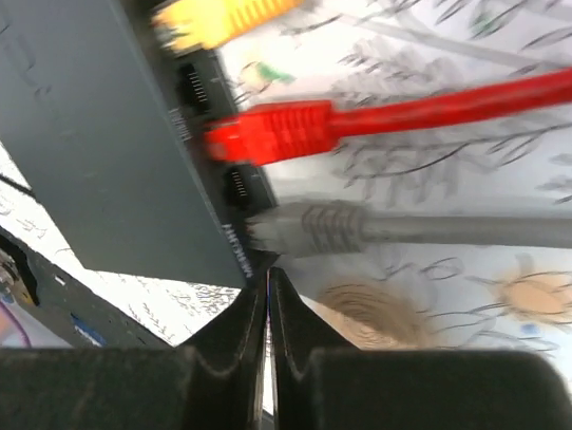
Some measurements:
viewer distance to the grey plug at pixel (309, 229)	11.5cm
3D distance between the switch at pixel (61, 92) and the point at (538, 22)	11.6cm
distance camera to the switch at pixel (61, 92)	11.6cm
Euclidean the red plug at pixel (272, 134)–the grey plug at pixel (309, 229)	2.9cm
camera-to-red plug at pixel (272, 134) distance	10.1cm
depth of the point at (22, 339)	45.0cm
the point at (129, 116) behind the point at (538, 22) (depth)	3.5cm
